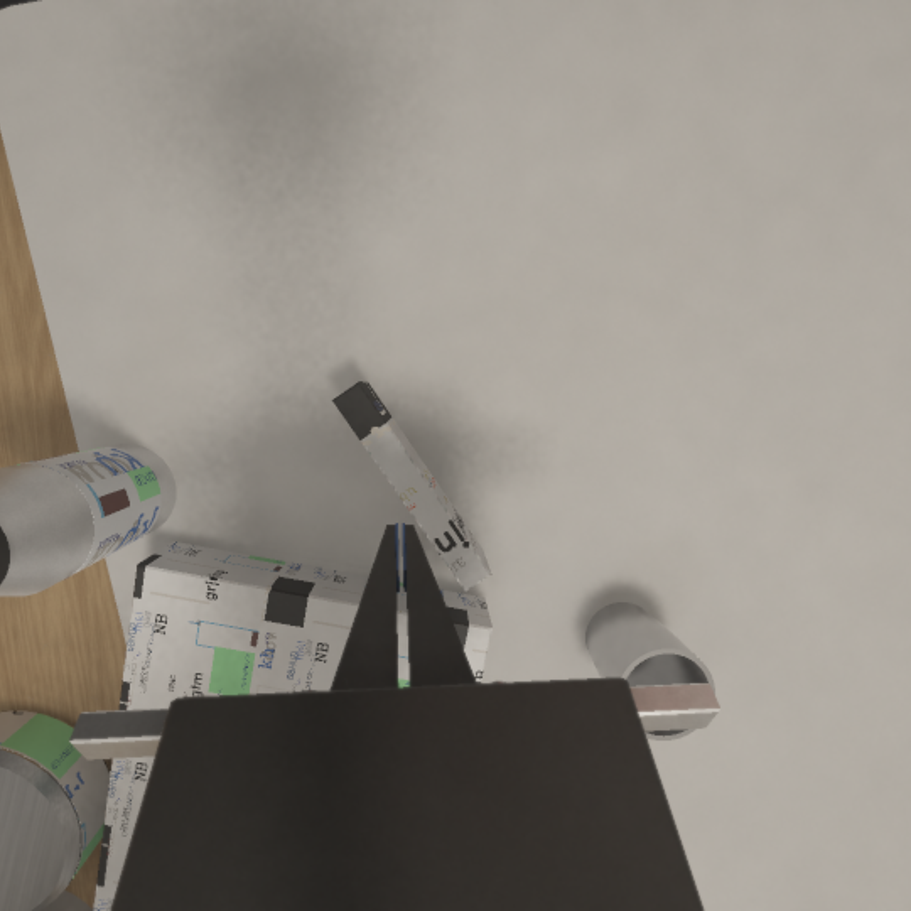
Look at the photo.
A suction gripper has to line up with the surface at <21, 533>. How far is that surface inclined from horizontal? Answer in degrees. 69
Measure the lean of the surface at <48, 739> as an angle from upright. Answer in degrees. 0
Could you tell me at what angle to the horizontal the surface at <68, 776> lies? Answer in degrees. 90
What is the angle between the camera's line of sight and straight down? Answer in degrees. 8
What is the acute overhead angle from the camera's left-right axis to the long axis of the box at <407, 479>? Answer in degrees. 56
